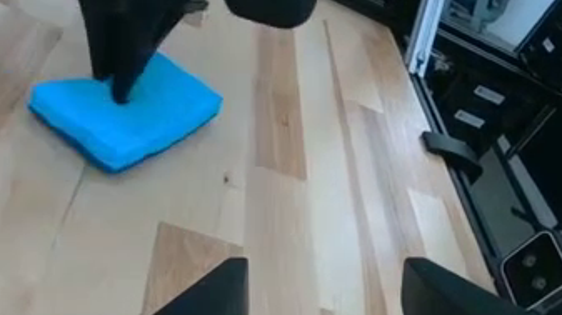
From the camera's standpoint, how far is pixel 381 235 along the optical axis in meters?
0.35

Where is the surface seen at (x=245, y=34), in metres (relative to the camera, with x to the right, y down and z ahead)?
(-0.031, -0.110, 0.494)

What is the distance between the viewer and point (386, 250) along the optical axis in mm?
342

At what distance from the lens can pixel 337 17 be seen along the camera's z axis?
64.0 cm

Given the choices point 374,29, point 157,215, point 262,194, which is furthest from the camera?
point 374,29

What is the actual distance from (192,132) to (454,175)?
0.24 metres

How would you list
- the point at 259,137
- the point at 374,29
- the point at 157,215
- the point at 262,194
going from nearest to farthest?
1. the point at 157,215
2. the point at 262,194
3. the point at 259,137
4. the point at 374,29

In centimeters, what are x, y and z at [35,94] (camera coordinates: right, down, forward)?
(-13.0, -3.3, 28.8)

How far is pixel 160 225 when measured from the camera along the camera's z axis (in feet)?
0.90

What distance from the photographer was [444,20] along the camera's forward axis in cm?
72.0

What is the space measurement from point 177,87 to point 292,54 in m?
0.18

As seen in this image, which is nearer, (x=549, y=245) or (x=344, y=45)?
(x=549, y=245)

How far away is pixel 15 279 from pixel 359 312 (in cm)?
17.1

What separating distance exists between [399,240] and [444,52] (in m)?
0.43

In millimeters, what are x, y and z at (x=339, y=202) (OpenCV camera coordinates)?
(39, 30, 359)

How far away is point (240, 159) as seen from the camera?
34.8 centimetres

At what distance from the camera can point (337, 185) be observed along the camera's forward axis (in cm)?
37.4

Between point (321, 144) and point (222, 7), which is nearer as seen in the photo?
point (321, 144)

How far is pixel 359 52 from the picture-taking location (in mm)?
587

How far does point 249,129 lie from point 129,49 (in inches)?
4.13

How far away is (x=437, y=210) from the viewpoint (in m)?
0.41

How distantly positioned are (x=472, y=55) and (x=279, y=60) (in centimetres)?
35.1

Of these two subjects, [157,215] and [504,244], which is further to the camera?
[504,244]
